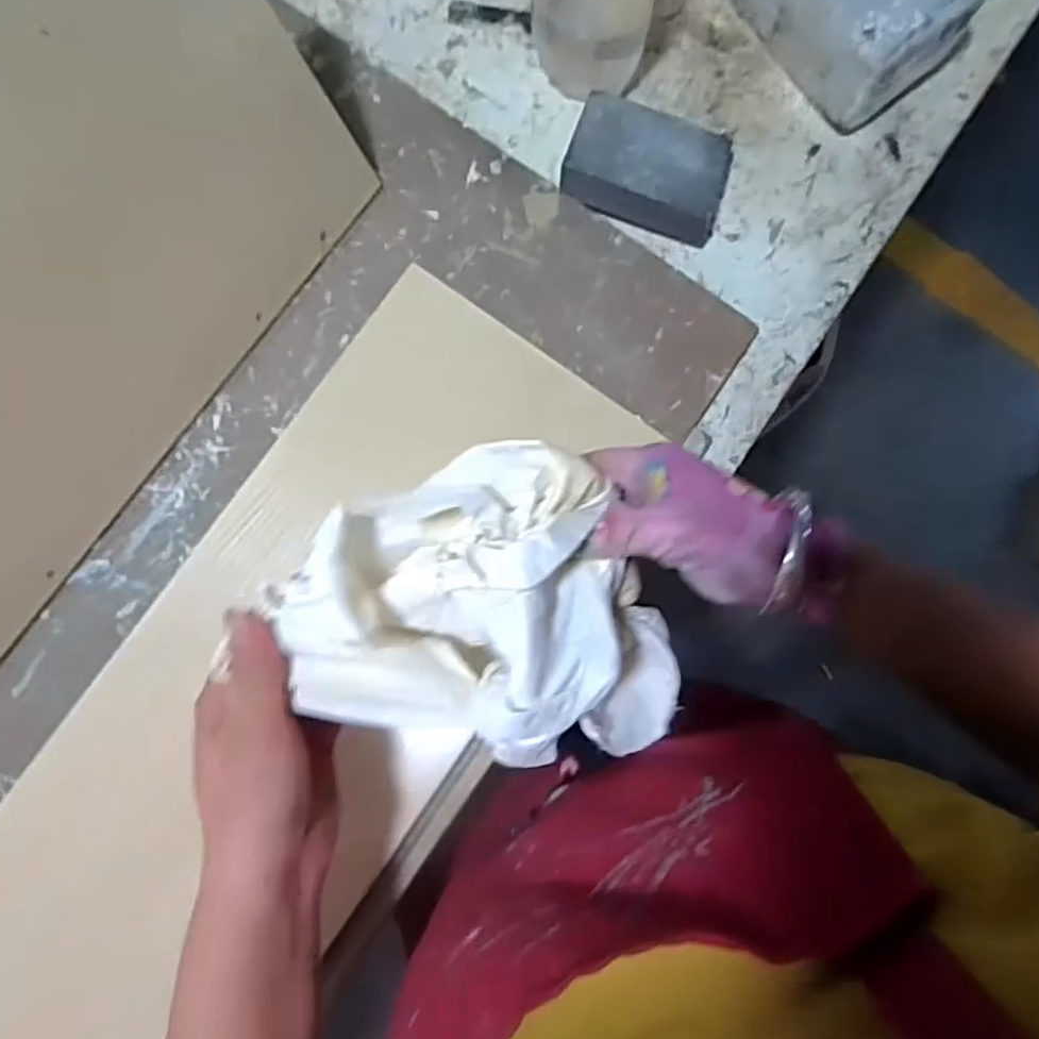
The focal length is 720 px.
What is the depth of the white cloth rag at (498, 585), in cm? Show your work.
Edges: (264, 613), (660, 613)
Actual size ≈ 18.5 cm
Size in the image = 660 - 264 = 396 px
Distance from the camera = focal length * actual size / size in the image = 720 * 18.5 / 396 = 33.6 cm
